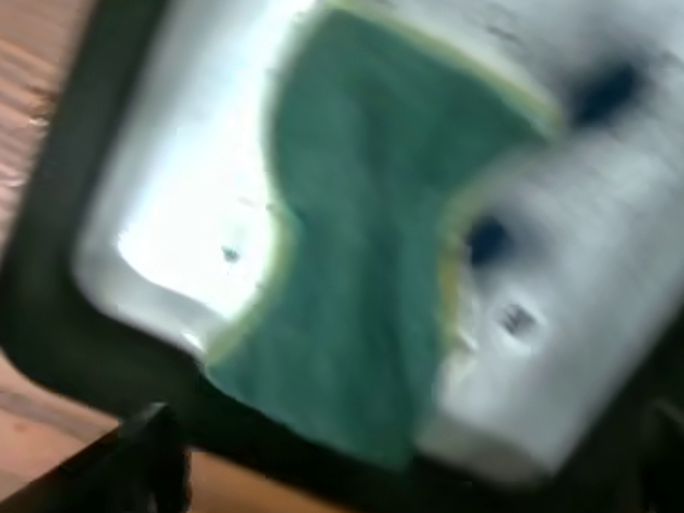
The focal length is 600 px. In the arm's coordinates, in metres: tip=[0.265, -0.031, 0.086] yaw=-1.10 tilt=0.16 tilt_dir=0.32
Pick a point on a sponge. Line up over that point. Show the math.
Sponge: at (367, 242)
Spot straight below the gripper: (405, 276)
Offset right in the picture ≈ -0.010 m
Offset up in the picture ≈ 0.009 m
Picture right, in the arm's axes = (cos(yaw), sin(yaw)) = (cos(-1.10), sin(-1.10)) = (0.454, -0.891)
Picture up, in the arm's axes = (-sin(yaw), cos(yaw)) = (0.891, 0.454)
Move = offset right × picture right + offset up × picture up = -0.010 × (0.454, -0.891) + 0.009 × (0.891, 0.454) = (0.003, 0.013) m
Goal = tip + move = (0.265, -0.031) + (0.003, 0.013) = (0.268, -0.018) m
Distance to move = √(0.003² + 0.013²) = 0.013 m
Lined up to begin with (within 0.02 m)? 0.013 < 0.02, so yes
